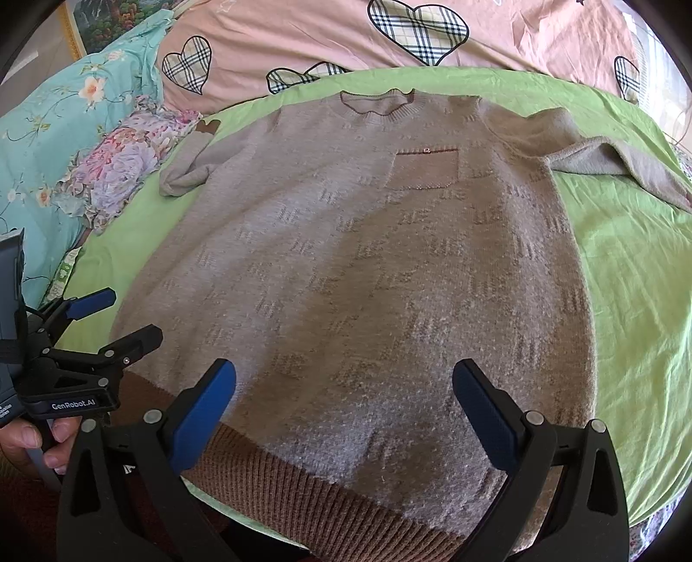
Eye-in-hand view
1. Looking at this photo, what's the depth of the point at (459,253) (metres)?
approximately 0.194 metres
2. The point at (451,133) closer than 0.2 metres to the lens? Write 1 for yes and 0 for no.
0
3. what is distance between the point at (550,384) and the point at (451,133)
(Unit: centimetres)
approximately 33.2 centimetres
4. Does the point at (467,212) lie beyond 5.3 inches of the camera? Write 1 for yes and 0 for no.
1
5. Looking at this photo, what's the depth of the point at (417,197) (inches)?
approximately 9.9 inches
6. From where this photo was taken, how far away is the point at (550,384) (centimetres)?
approximately 11.8 centimetres
